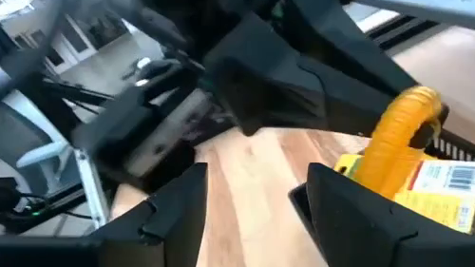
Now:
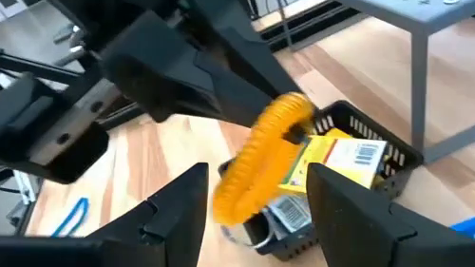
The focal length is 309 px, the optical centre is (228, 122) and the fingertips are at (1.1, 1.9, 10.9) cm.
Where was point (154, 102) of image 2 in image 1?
[246, 113]
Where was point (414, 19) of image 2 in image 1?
out of view
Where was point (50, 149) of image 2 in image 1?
[146, 160]
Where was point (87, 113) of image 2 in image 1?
[180, 125]
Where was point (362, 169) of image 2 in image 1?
[459, 194]
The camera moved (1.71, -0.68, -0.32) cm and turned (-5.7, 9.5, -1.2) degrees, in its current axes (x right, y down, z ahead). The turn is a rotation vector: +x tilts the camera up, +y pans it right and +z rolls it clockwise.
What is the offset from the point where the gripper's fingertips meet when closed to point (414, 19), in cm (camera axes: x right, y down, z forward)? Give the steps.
In image 1: out of view, so can't triangulate
Depth by eye: about 22.0 cm
Right of the camera: about 13.4 cm
Down from the camera: about -7.4 cm
Offset = (right, down, depth) - fingertips = (13.4, -7.4, 22.0) - (1.1, 1.9, 10.9) = (12.3, -9.3, 11.1) cm
If I closed now, would that point be between the fingertips? no
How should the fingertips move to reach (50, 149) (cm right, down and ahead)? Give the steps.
In image 1: (146, 160)
Lens distortion: small
With the camera's turn undone = (146, 160) rotated by (5.7, -9.5, 1.2) degrees = (88, 128)
Disparity in x = 88 - 50 = 38 px
Pixels from centre = 88 - 228 = -140 px
Depth = (focal length * move right - pixels from centre * move ahead) / disparity = (309 * 1.71 - (-140) * (-0.32)) / 38 = (528.39 - 44.8) / 38 = 483.59 / 38 = 12.7 cm
Right of the camera = (x - centre x) * depth / focal length = (50 - 228) * 12.7 / 309 = -7.3 cm
Down from the camera = (y - centre y) * depth / focal length = (149 - 122) * 12.7 / 309 = 1.1 cm
Offset = (right, down, depth) - fingertips = (-7.3, 1.1, 12.7) - (1.1, 1.9, 10.9) = (-8.4, -0.8, 1.8) cm
If I closed now, would that point be between the fingertips? no
